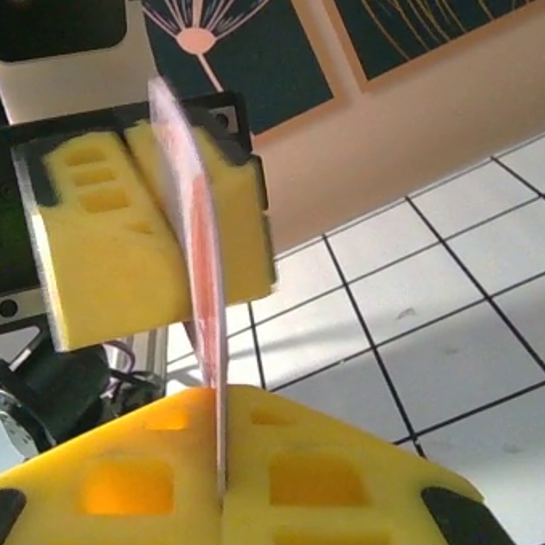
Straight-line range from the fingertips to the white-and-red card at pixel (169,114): 5 cm.
